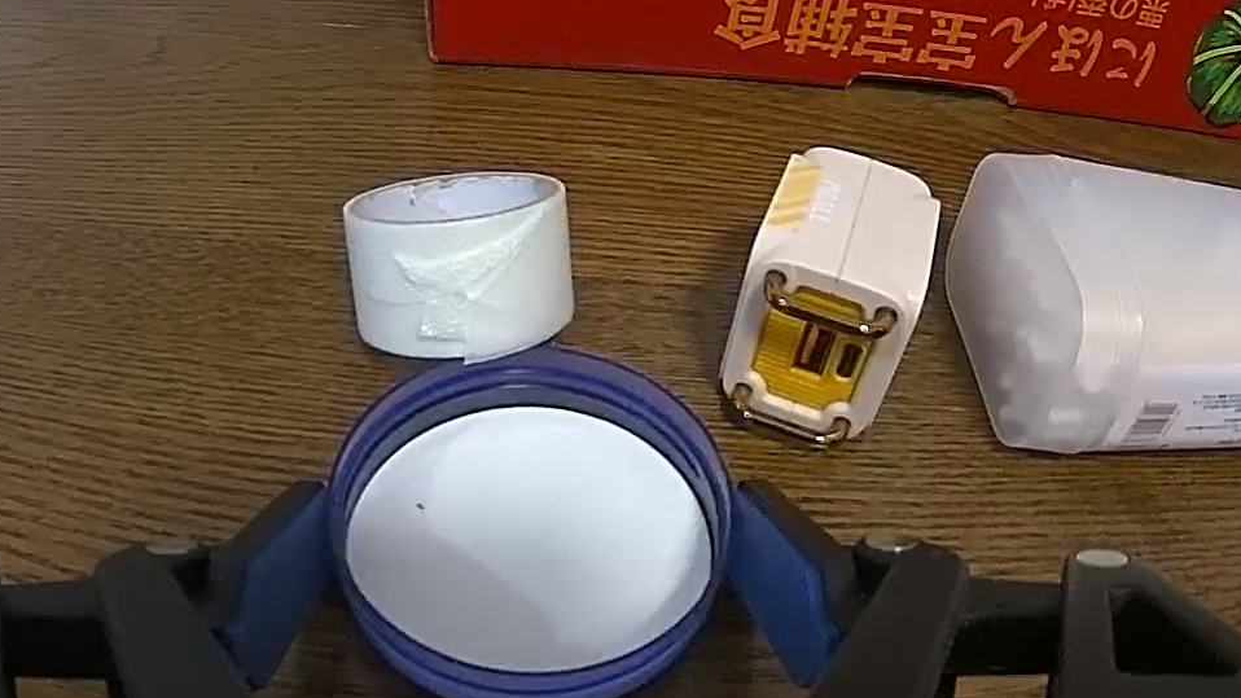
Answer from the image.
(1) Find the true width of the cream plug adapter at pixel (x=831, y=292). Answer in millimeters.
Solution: roughly 32 millimeters
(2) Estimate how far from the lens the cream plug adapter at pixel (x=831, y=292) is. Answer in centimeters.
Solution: 16.3 centimeters.
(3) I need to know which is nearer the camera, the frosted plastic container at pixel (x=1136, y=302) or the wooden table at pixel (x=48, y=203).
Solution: the frosted plastic container
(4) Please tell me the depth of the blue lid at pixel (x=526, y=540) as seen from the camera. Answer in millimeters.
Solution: That's 149 millimeters.
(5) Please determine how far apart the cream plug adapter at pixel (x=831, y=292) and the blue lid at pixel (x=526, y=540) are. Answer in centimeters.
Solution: Just about 6.7 centimeters.
